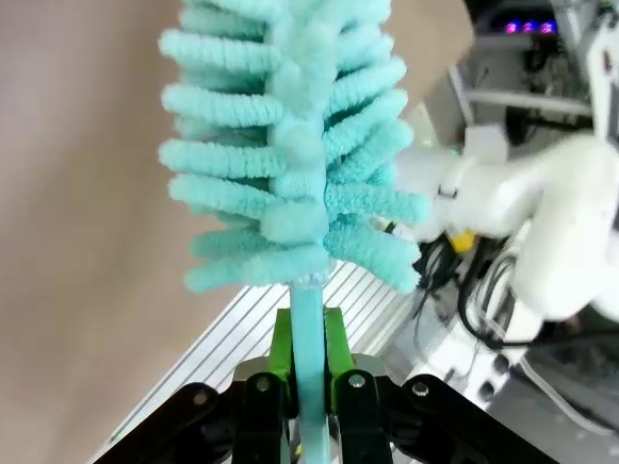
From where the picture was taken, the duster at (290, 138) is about 3.4 in away.
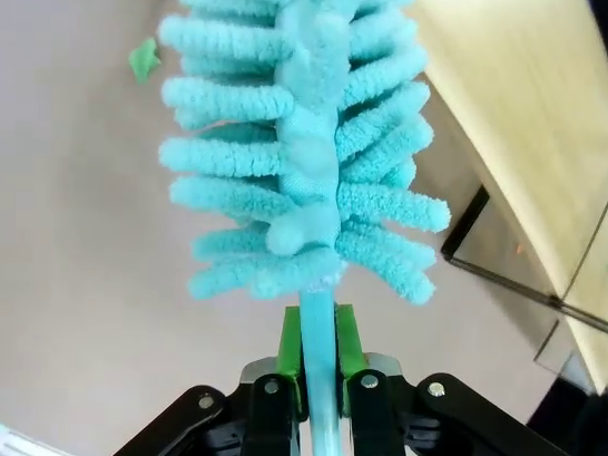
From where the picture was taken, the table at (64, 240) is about 10.5 in away.
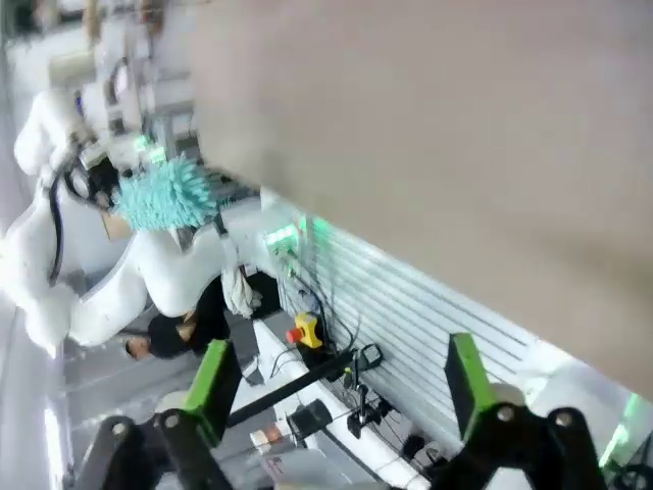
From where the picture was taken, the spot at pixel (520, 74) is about 9.7 in away.
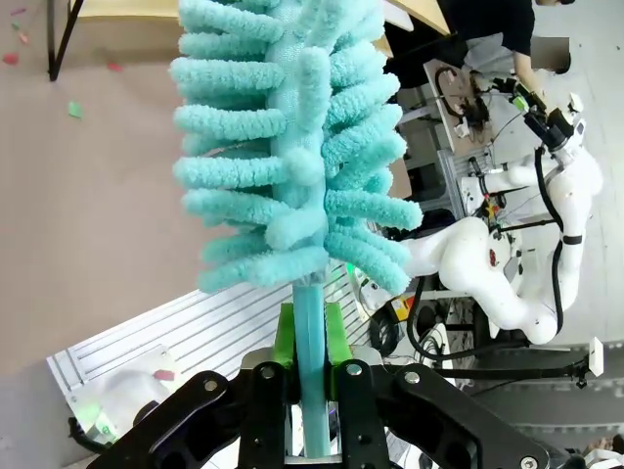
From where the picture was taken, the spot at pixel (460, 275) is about 32.9 in away.
